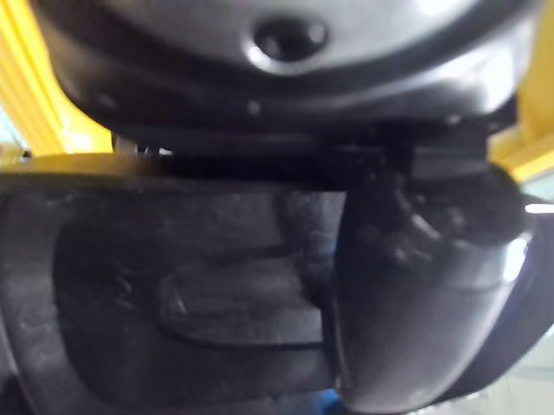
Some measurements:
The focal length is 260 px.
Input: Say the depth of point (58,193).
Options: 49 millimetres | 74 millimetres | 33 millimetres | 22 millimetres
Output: 74 millimetres
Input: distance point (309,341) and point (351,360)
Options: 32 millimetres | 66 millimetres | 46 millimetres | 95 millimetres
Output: 32 millimetres
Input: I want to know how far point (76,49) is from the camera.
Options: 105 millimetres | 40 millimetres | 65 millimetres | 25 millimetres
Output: 40 millimetres
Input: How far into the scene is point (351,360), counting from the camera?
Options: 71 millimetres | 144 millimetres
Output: 71 millimetres
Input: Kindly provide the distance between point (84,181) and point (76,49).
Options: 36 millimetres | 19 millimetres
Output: 36 millimetres
